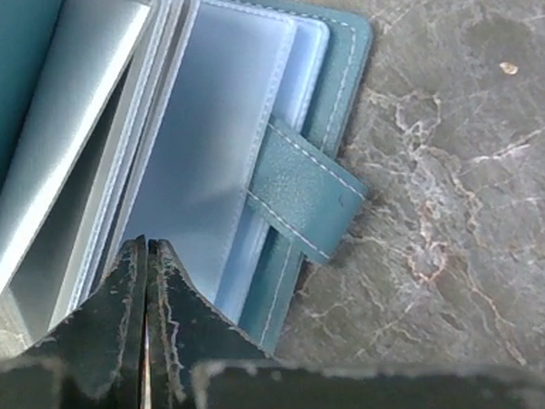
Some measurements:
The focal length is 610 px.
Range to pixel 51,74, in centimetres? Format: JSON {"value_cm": 14.1}
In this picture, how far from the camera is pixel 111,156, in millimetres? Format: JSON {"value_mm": 128}
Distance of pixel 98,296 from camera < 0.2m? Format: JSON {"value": true}
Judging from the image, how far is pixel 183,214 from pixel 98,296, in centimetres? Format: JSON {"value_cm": 6.1}
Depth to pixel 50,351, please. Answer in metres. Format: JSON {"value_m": 0.078}
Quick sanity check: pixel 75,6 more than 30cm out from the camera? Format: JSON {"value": false}
